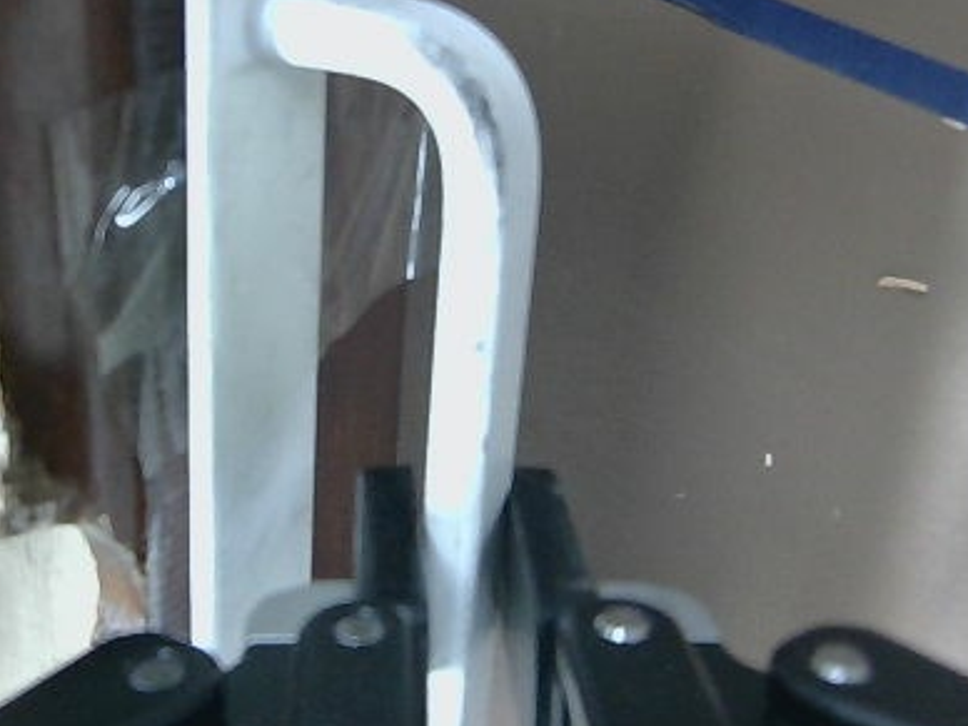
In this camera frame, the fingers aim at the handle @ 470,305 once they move up.
